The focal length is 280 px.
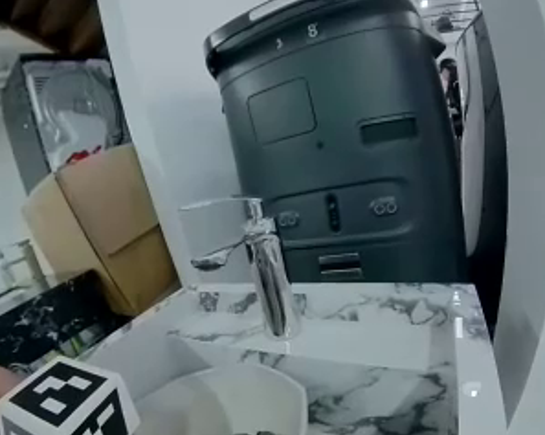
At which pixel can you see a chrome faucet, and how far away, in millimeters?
(263, 265), 314 millimeters

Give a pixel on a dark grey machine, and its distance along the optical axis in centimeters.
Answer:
[347,136], 62.1 centimeters

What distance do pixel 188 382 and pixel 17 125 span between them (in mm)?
1928

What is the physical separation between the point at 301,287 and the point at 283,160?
39.8 centimetres

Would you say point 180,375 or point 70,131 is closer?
point 180,375

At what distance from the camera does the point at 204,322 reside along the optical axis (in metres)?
0.41

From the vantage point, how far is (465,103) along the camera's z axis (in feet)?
3.02

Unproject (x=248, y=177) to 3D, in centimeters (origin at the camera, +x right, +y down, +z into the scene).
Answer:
(-6.4, -11.1, 77.0)

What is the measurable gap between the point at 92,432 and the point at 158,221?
792 millimetres

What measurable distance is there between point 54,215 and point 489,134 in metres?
1.32

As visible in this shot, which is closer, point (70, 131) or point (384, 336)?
point (384, 336)

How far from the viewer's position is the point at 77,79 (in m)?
1.47

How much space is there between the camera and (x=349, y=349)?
0.914ft

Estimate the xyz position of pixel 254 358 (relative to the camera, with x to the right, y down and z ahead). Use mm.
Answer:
(-22, 176, 316)

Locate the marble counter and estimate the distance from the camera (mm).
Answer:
[397,358], 246 mm

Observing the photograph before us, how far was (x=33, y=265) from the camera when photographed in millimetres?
933

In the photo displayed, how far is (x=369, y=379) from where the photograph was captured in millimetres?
248

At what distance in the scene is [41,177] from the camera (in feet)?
4.36

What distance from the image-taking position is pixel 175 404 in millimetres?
321

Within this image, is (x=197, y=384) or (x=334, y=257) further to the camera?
(x=334, y=257)
